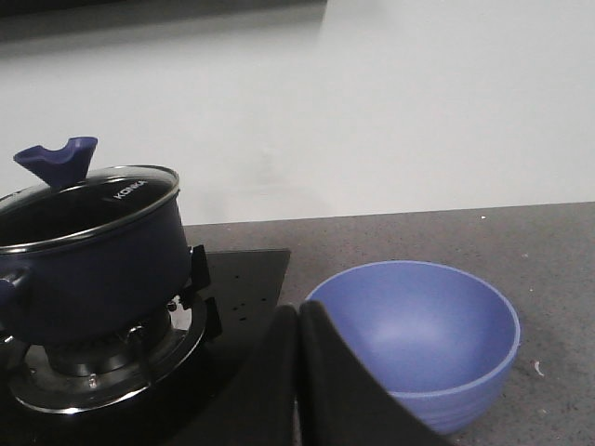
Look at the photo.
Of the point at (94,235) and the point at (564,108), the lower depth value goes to the point at (94,235).
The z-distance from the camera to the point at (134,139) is 0.636 metres.
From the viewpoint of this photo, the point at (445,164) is 0.636 metres away.
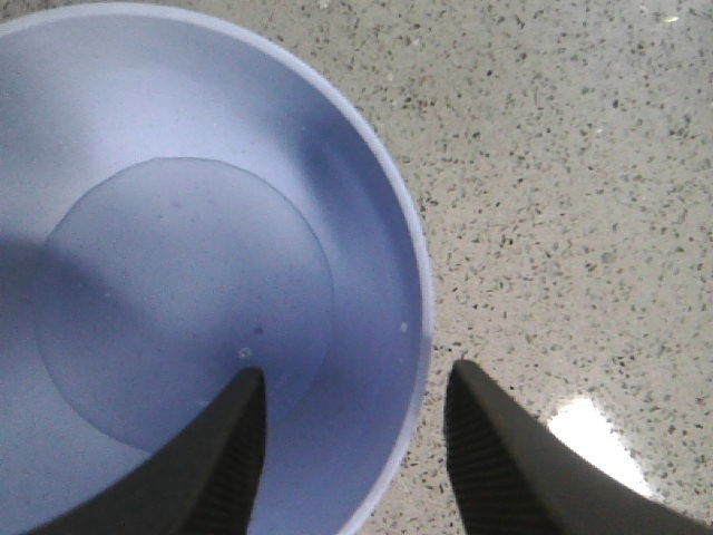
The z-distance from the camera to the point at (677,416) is 0.206 metres.
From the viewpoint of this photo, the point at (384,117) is 0.209 metres away.
